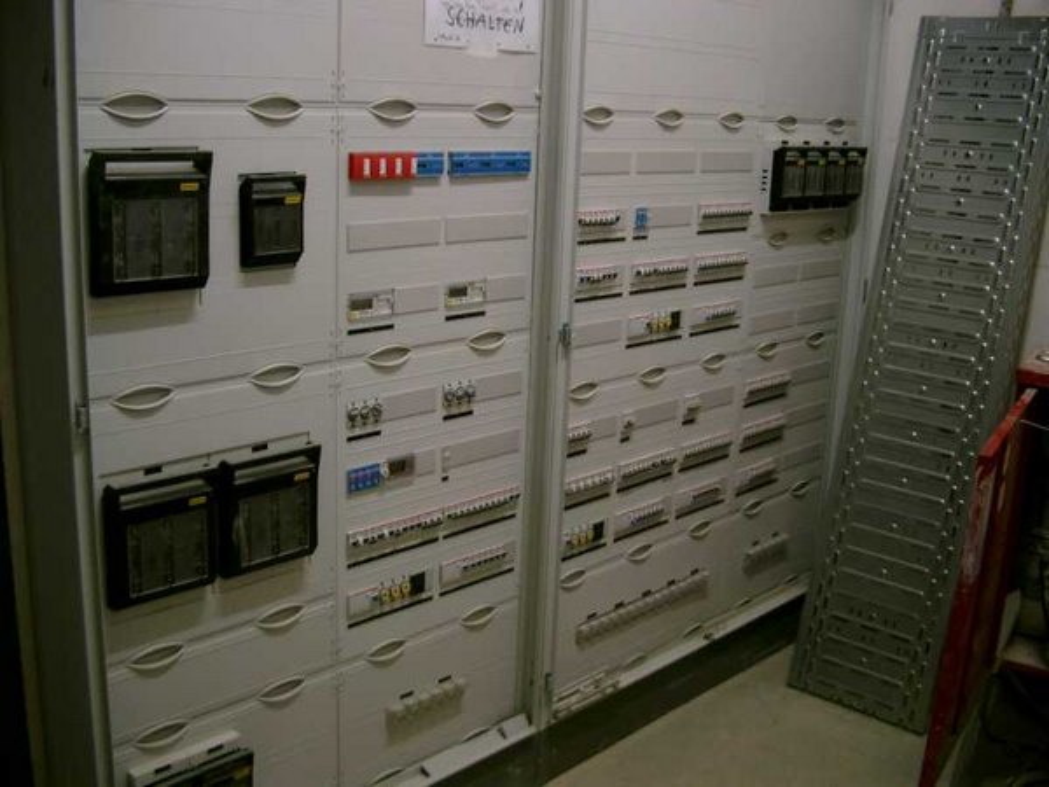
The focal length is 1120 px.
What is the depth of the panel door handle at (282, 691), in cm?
207.3
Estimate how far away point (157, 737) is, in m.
1.916
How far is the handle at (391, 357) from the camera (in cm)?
211.6
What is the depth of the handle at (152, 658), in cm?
188.6
